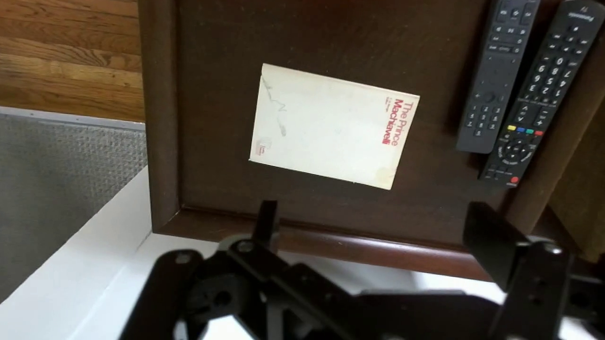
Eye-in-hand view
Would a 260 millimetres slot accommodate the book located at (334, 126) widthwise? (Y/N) Y.
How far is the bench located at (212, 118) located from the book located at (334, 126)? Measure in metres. 0.153 metres.
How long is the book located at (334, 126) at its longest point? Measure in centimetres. 19.0 centimetres.
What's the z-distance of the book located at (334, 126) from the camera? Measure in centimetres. 43.2 centimetres.
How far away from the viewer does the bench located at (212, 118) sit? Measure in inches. 17.2 inches.
